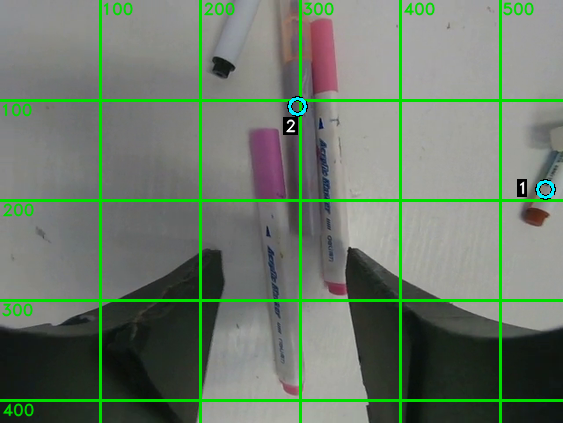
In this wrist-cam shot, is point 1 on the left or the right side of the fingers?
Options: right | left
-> right
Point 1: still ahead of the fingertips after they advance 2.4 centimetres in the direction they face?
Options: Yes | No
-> Yes
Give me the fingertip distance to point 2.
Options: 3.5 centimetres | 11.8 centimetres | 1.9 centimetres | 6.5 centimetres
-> 6.5 centimetres
